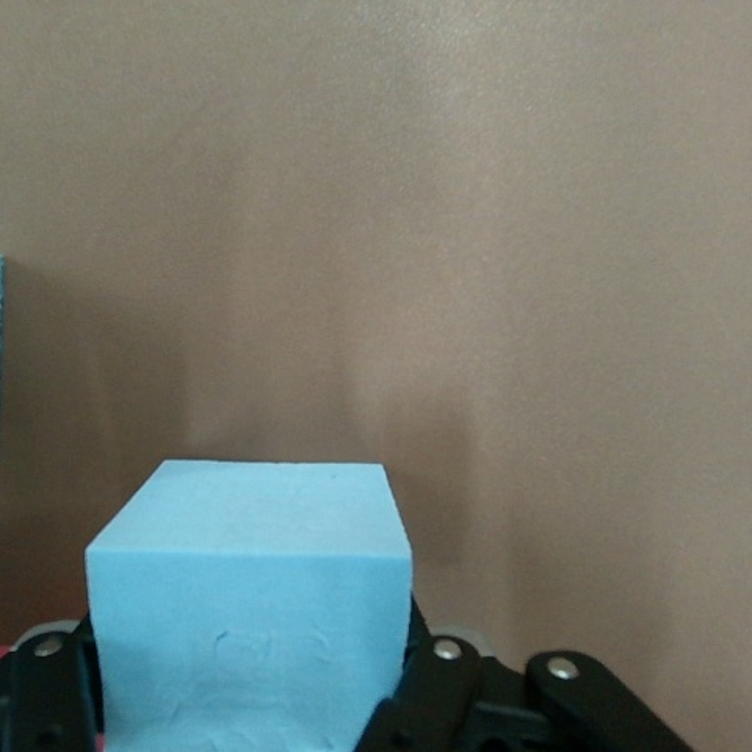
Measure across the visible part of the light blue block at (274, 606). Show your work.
Actual span ≈ 5.7 cm
Opposite edges: (91, 606), (409, 606)
Span in pixels = 409 − 91 = 318 px
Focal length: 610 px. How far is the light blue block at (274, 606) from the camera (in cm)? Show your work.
Depth = focal length × actual span / span in pixels = 610 × 5.7 / 318 = 10.9 cm
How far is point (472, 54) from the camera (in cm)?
14.9
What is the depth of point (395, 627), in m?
0.109
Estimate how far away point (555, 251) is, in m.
0.154
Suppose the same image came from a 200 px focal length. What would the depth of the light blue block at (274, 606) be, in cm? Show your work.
Depth = focal length × actual span / span in pixels = 200 × 5.7 / 318 = 3.6 cm
